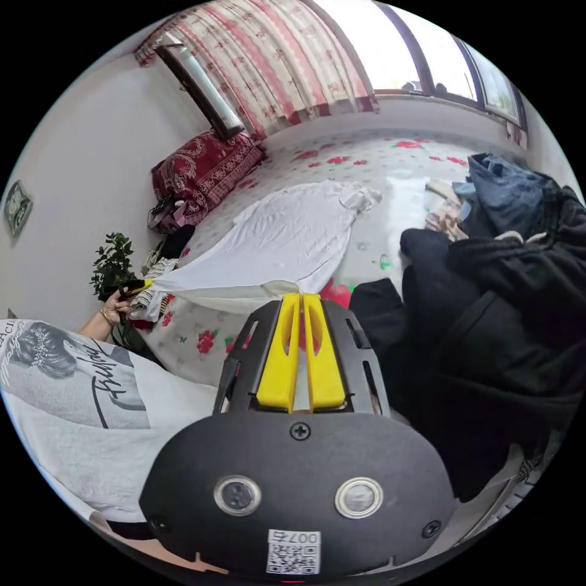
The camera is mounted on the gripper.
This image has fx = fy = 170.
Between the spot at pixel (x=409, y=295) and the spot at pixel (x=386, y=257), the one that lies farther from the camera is the spot at pixel (x=386, y=257).
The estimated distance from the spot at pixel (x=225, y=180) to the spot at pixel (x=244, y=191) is 32 cm.
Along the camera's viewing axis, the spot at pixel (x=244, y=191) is 116 cm out.
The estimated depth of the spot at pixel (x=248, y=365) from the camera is 7 cm.
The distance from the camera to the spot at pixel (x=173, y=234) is 110 cm.
